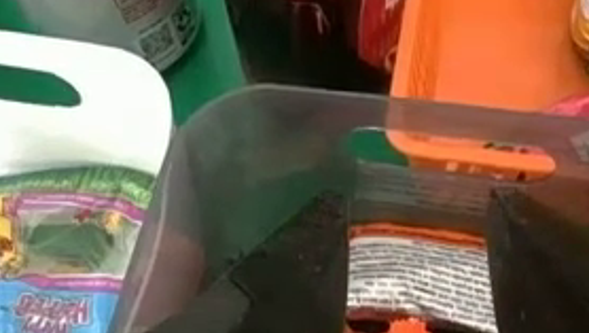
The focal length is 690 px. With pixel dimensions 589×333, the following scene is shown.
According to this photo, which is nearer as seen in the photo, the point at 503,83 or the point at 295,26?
the point at 295,26

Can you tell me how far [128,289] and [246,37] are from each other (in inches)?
3.93

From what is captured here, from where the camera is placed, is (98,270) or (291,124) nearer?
(291,124)

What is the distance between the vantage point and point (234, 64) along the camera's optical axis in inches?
11.14

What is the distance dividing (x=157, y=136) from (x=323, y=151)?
0.046 metres

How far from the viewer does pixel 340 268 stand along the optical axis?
0.091 m

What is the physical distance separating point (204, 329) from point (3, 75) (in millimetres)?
263

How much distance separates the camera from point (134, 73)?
186mm

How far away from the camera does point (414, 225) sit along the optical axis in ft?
0.719

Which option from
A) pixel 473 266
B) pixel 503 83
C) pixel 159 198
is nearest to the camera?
pixel 159 198

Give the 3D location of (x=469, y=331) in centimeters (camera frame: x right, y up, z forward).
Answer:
(5.2, -4.8, 20.4)

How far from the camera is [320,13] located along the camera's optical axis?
0.208 m

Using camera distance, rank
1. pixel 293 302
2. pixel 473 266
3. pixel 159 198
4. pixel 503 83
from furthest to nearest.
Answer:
1. pixel 503 83
2. pixel 473 266
3. pixel 159 198
4. pixel 293 302

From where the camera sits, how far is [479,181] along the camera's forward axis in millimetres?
195

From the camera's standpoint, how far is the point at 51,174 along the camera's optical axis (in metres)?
0.236

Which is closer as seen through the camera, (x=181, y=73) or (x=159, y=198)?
(x=159, y=198)

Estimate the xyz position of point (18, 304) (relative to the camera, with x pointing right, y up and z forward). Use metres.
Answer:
(-0.084, -0.042, 0.218)

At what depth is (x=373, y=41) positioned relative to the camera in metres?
0.228

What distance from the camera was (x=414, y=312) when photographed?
201 millimetres

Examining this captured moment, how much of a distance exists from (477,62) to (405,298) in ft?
0.371

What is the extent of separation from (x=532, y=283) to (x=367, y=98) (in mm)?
95

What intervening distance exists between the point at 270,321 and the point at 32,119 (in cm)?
17.9

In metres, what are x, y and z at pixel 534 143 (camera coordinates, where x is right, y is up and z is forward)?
(0.062, 0.006, 0.174)
